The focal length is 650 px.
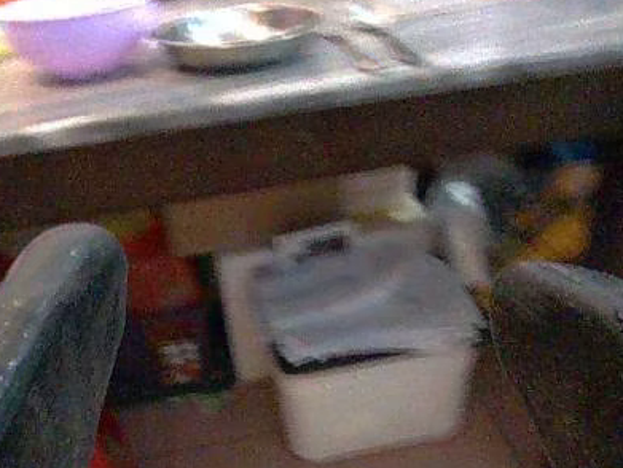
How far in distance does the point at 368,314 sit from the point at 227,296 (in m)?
0.275

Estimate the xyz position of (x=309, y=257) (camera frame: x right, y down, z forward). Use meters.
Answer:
(-0.003, 0.039, 1.109)

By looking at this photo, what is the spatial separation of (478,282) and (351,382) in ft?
0.990

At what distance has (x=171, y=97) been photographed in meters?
0.528

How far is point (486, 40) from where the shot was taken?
1.953 feet

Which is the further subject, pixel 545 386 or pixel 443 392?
pixel 443 392

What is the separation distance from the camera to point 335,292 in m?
1.030

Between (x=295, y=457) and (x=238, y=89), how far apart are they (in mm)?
764

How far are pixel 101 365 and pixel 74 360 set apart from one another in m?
0.014

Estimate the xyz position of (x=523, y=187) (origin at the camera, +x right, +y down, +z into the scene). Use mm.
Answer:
(379, -85, 1177)

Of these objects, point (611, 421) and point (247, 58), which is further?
point (247, 58)

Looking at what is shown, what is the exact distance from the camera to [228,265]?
1.108 meters

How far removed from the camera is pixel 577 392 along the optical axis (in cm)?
8.5

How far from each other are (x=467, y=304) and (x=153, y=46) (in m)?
0.621

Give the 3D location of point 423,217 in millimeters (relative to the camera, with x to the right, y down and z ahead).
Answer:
(202, -31, 1190)

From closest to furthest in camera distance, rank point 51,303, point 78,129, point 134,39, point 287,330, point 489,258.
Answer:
point 51,303
point 78,129
point 134,39
point 287,330
point 489,258

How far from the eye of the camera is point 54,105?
531mm

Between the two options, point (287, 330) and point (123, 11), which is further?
point (287, 330)

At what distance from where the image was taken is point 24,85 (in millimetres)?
599

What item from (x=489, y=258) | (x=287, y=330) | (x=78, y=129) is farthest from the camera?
(x=489, y=258)

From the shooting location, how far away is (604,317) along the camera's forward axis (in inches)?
3.14

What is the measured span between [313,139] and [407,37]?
0.162m

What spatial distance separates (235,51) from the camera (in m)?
0.541
